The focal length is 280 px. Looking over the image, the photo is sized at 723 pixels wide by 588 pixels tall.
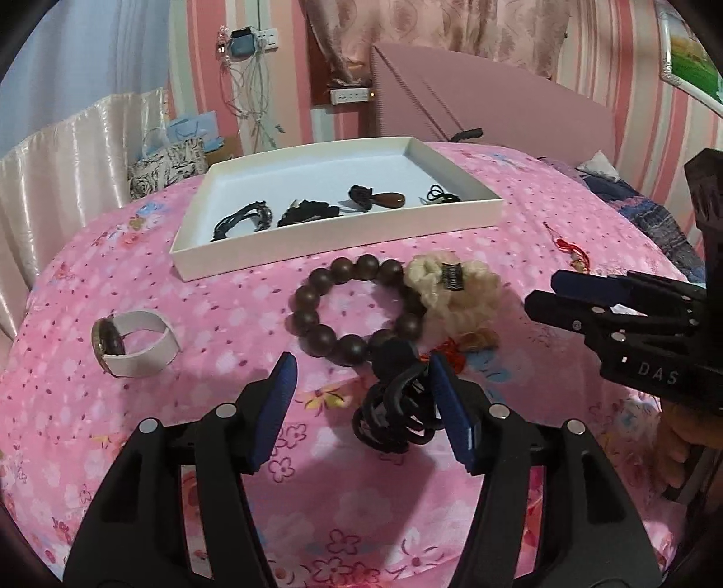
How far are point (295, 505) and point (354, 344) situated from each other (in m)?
0.096

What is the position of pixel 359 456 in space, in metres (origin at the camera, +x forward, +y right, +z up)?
(0.123, -0.001, -0.084)

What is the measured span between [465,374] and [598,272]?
0.216 m

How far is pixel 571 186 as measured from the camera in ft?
1.304

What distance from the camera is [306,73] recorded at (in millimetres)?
804

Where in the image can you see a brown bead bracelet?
(312, 321)

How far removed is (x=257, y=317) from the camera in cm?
19.1

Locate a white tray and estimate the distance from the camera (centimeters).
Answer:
(451, 221), 25.8 centimeters

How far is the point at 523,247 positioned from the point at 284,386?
0.847 feet

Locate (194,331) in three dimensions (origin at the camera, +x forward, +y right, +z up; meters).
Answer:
(0.181, -0.125, -0.031)

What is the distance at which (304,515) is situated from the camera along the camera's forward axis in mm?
98

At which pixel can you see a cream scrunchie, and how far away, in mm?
(456, 293), 179 mm

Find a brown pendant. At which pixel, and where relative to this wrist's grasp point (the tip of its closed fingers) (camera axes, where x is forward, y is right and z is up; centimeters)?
(391, 198), offset (16.8, 3.4, 13.5)

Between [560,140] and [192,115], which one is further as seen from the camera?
[560,140]

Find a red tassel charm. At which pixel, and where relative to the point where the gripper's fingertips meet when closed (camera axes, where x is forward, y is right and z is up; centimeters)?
[571,251], offset (11.6, 23.6, 7.7)

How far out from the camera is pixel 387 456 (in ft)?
0.399

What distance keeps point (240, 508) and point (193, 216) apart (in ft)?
0.976

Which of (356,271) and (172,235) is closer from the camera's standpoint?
(356,271)

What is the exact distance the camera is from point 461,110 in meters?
0.947

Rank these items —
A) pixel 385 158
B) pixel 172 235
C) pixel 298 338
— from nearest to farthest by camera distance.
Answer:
pixel 298 338 < pixel 172 235 < pixel 385 158

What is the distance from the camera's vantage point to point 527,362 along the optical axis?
15.8 cm

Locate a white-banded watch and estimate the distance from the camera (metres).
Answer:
(135, 346), 0.167 metres

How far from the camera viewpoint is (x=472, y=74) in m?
0.869
